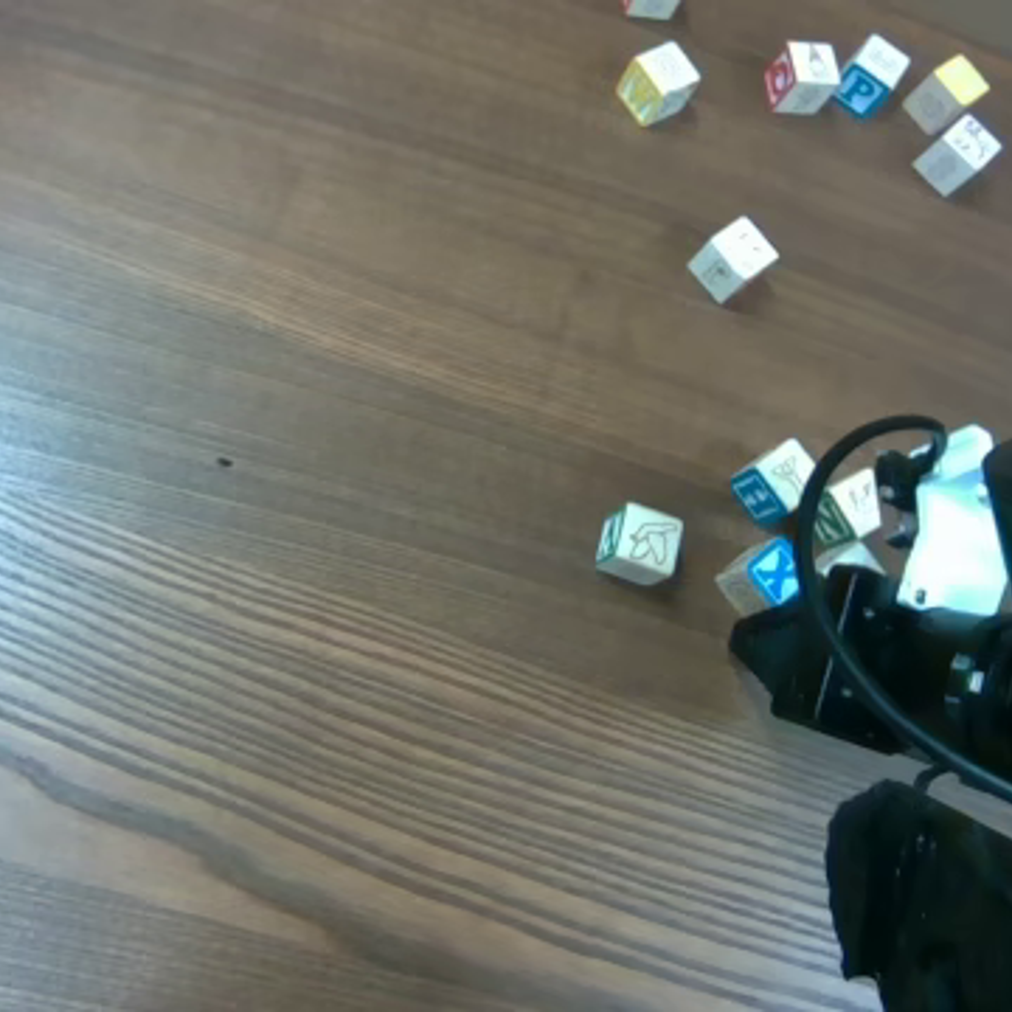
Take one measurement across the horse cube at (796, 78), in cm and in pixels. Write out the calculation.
Physical size ≈ 4.2 cm
Edge pixels: (766, 78), (839, 78)
Apparent size = 839 − 766 = 73 px
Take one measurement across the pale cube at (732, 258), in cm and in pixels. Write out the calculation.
Physical size ≈ 3.9 cm
Edge pixels: (704, 282), (762, 234)
Apparent size = √((762 − 704)² + (282 − 234)²) = 75 px
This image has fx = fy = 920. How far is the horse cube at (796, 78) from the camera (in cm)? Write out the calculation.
Depth = focal length × physical size ÷ apparent size = 920 × 4.2 ÷ 73 = 52.9 cm
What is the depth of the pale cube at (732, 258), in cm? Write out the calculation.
Depth = focal length × physical size ÷ apparent size = 920 × 3.9 ÷ 75 = 47.8 cm
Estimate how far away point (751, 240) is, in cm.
49.9
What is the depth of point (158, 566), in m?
0.425
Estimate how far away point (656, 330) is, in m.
0.509
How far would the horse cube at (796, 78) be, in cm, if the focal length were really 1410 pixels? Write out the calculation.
Depth = focal length × physical size ÷ apparent size = 1410 × 4.2 ÷ 73 = 81.1 cm
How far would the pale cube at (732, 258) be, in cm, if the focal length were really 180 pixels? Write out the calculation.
Depth = focal length × physical size ÷ apparent size = 180 × 3.9 ÷ 75 = 9.4 cm
